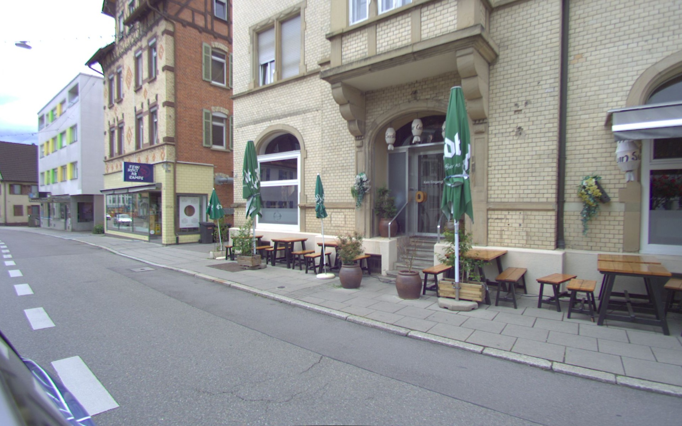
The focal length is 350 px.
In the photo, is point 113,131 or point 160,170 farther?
point 113,131

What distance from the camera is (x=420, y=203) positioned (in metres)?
9.14

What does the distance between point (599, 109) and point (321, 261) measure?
22.0 feet

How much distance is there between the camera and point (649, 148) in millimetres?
4360

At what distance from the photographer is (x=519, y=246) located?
263 inches

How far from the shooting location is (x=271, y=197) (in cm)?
1365

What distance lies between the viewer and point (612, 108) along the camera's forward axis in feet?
19.6

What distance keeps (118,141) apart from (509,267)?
2300cm

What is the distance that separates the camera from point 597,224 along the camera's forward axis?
6.28 m

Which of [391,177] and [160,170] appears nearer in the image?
[391,177]

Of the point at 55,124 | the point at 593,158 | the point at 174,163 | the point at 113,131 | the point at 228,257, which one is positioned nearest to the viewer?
the point at 593,158

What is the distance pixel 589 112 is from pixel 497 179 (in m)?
1.86

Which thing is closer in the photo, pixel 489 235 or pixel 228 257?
pixel 489 235

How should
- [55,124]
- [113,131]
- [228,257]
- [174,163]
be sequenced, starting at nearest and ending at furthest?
[228,257] < [174,163] < [113,131] < [55,124]

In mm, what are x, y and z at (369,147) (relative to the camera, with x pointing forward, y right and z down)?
(8690, 819, -1546)

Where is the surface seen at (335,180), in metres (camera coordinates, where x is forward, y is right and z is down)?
(9.39, -0.01, -0.81)

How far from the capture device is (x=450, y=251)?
735 cm

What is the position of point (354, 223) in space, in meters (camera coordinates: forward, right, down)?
(9.00, 0.48, 0.28)

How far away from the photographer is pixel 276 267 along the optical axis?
10087 mm

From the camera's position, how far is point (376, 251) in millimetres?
8454

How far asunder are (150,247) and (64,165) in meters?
23.1

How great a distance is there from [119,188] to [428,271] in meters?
20.6

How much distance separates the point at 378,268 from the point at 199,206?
1251 centimetres
